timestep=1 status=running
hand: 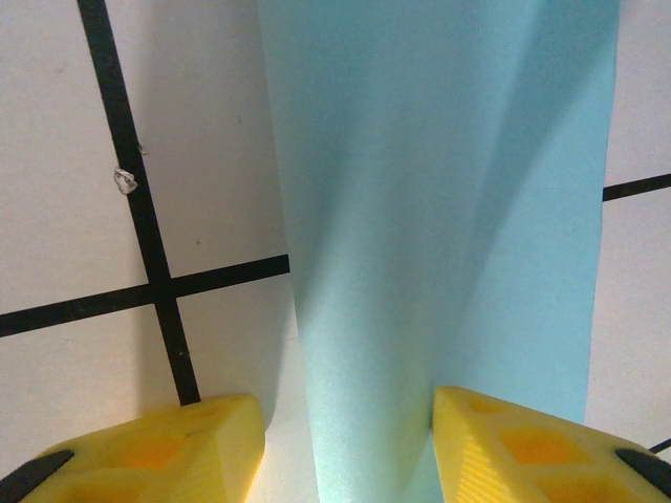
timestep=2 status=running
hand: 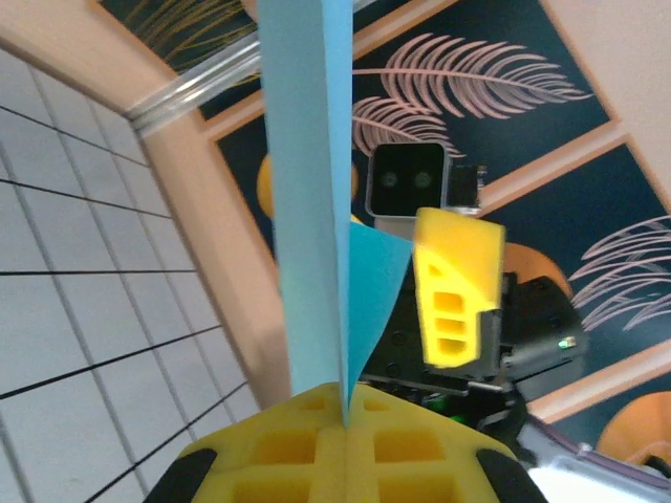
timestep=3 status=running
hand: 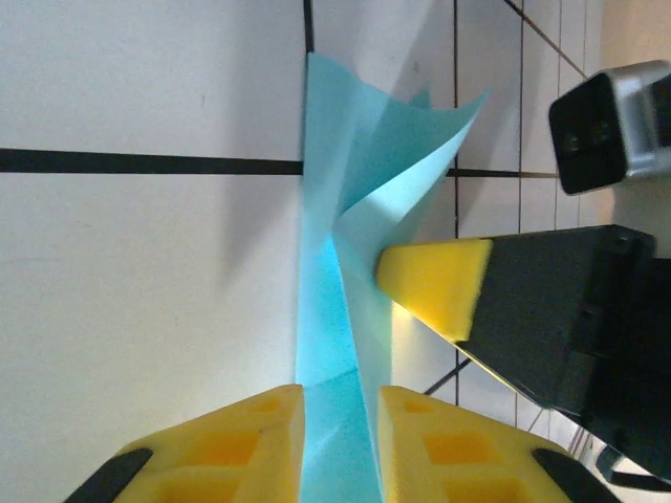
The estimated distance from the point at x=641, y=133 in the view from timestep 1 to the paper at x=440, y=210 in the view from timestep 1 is 0.07 m.
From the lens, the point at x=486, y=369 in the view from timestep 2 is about 0.16 m away.
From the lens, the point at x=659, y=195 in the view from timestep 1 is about 0.12 m away.
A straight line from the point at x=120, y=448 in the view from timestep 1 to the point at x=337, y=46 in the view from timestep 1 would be 0.08 m long.
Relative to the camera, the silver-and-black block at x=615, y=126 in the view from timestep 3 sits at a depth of 0.15 m.
